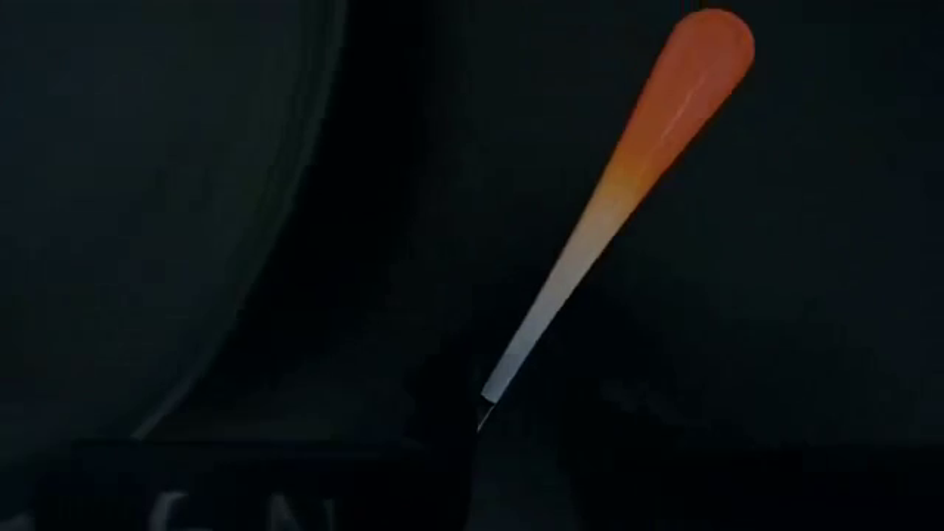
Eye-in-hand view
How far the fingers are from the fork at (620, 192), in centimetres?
It's 4.2 centimetres.

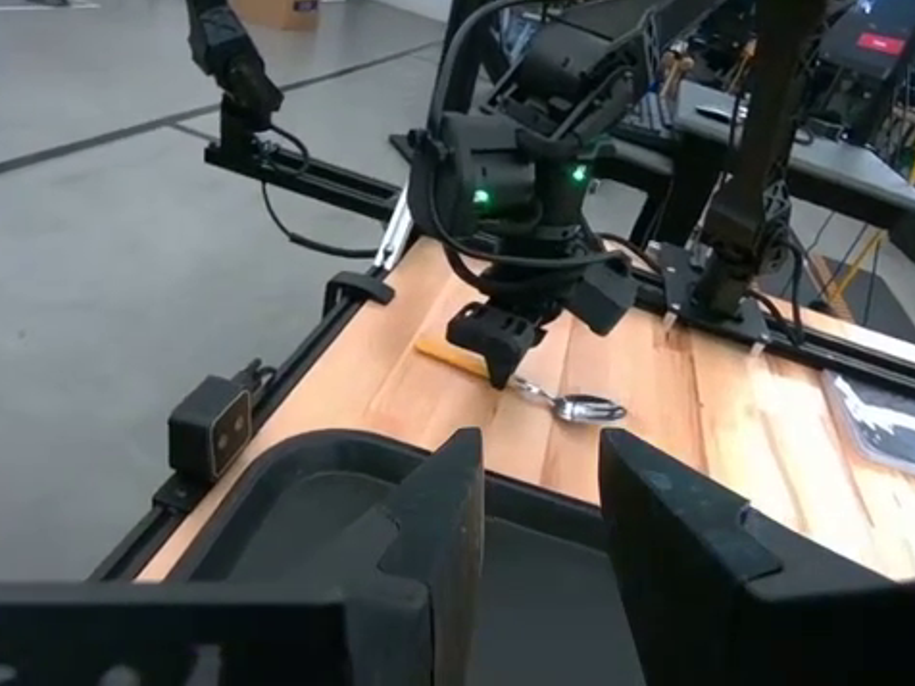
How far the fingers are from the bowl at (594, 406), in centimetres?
It's 44.5 centimetres.

